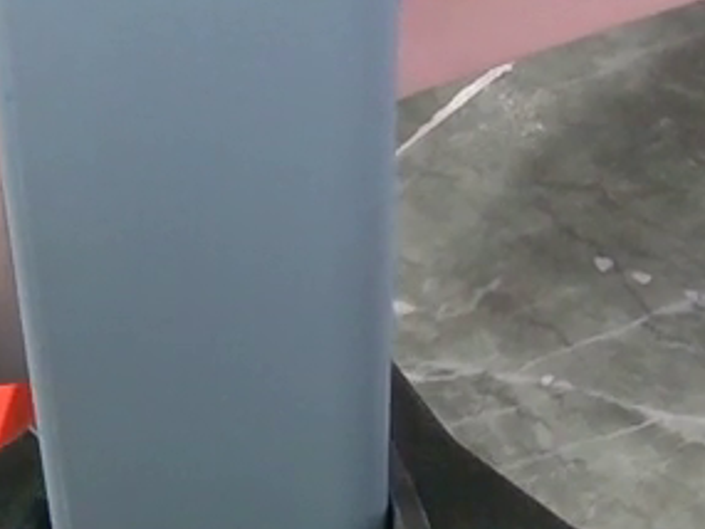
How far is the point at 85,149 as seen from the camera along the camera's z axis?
0.230ft

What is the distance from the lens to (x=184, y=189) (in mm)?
72

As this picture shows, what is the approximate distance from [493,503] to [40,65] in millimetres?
52

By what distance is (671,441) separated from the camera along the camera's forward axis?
26.8 cm

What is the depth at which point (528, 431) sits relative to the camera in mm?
279

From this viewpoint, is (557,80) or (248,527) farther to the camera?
(557,80)

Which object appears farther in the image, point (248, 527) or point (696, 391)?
point (696, 391)

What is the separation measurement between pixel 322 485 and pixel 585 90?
0.253 meters

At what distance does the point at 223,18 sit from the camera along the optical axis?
6.8 cm

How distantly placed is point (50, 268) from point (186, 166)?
0.012 meters

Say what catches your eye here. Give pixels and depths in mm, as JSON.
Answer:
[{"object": "block", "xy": [196, 223], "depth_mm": 73}]

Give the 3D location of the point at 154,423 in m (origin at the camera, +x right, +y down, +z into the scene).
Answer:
(-0.015, 0.012, 0.080)

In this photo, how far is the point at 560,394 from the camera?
28.0 cm

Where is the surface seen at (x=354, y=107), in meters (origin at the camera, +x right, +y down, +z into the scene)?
(0.000, -0.010, 0.071)

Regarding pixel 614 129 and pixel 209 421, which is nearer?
pixel 209 421

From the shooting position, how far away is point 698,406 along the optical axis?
0.269 metres

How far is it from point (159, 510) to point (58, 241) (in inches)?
0.94

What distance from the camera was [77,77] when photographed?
0.068 metres
